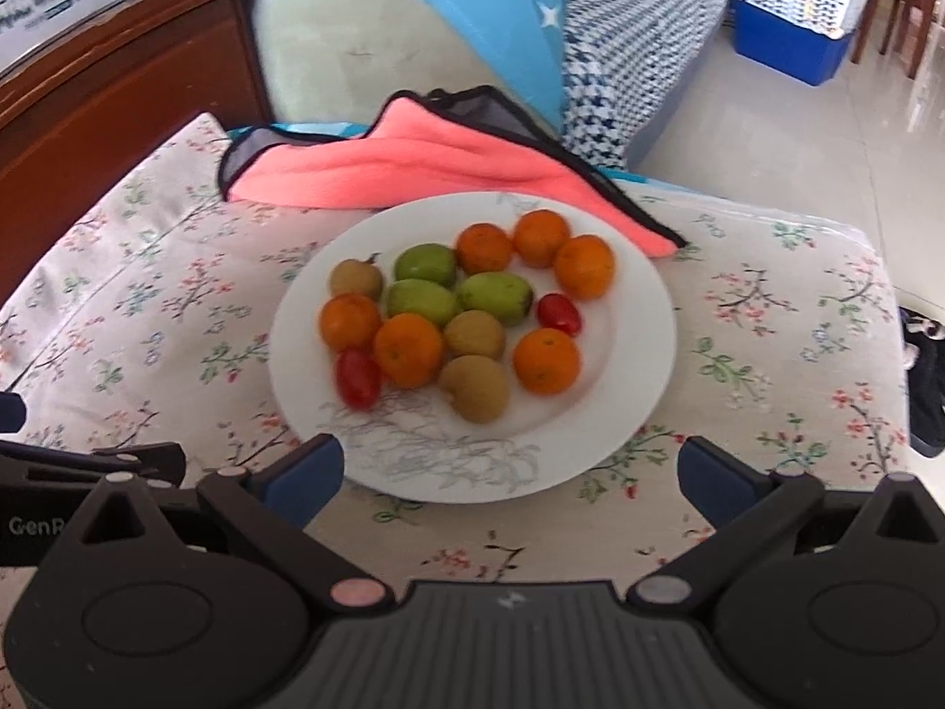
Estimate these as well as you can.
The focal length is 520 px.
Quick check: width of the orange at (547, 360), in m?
0.030

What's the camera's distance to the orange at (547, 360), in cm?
22.2

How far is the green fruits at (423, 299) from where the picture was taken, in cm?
24.4

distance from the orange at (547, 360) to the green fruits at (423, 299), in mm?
67

